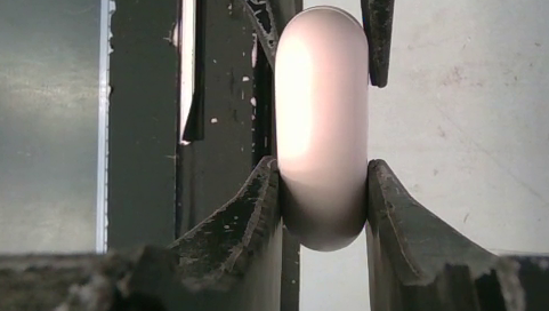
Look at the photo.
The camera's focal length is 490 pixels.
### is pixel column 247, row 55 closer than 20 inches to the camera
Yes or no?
Yes

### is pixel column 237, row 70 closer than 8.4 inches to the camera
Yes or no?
No

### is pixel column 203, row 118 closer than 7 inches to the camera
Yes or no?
No

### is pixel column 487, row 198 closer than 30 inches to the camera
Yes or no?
Yes

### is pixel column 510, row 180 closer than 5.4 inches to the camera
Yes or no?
No

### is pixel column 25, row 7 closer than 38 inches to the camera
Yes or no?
Yes

